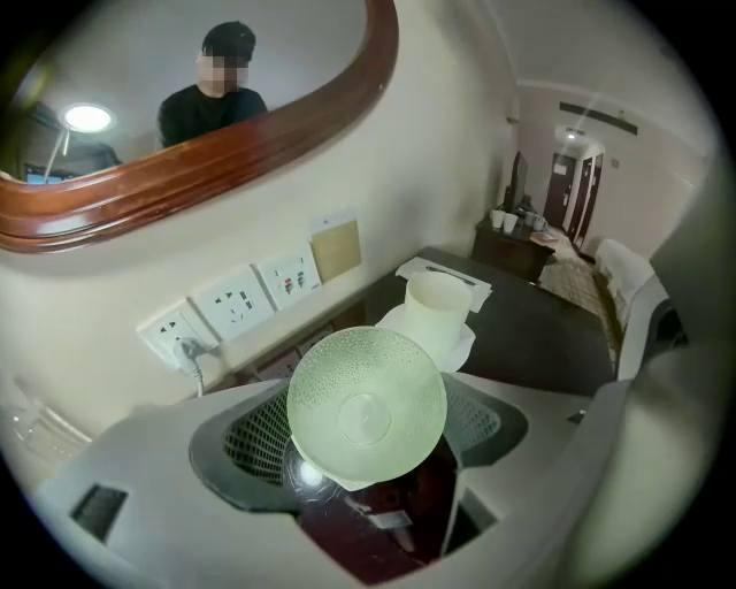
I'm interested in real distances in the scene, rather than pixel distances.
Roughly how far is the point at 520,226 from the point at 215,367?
1565 millimetres

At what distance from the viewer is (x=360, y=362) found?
11.0 centimetres

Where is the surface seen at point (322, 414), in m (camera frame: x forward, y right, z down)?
(0.096, -0.026, 0.079)

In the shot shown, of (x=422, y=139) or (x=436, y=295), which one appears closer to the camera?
(x=436, y=295)

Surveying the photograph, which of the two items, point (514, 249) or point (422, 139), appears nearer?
point (422, 139)

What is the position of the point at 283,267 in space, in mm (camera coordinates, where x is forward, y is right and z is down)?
(248, -121, -36)

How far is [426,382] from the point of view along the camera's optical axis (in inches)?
3.80

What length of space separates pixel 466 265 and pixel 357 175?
36.1 centimetres

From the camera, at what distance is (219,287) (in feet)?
0.624

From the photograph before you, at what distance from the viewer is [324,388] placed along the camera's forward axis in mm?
101

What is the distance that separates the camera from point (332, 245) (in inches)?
11.87

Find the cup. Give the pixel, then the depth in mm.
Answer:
(366, 402), 106 mm

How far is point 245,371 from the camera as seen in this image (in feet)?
0.786

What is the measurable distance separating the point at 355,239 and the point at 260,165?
210 mm

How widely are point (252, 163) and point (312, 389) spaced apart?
9.08 inches

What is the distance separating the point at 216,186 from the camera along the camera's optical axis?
0.135 metres

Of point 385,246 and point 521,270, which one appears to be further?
point 521,270

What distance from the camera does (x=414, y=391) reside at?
0.099 m
